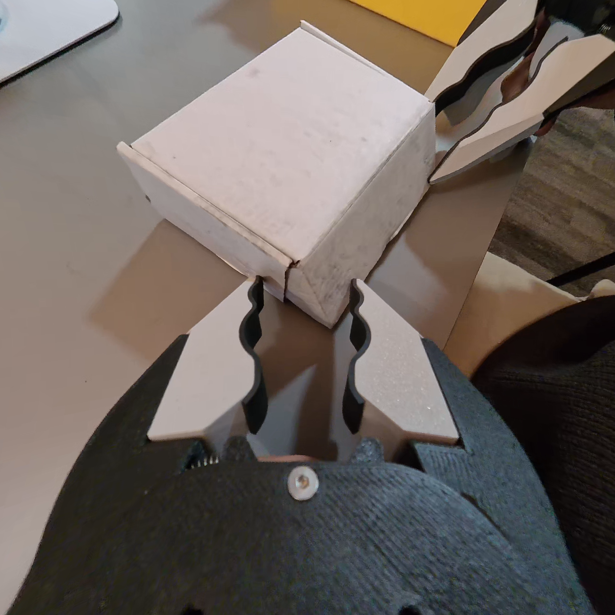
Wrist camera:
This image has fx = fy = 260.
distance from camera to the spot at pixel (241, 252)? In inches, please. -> 5.4
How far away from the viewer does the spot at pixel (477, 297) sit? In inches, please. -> 10.9
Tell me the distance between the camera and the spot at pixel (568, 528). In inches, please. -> 5.9
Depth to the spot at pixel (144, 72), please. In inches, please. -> 8.6
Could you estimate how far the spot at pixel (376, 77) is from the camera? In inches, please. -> 6.4
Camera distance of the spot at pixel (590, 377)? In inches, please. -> 7.1
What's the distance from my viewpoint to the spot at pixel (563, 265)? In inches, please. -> 44.7
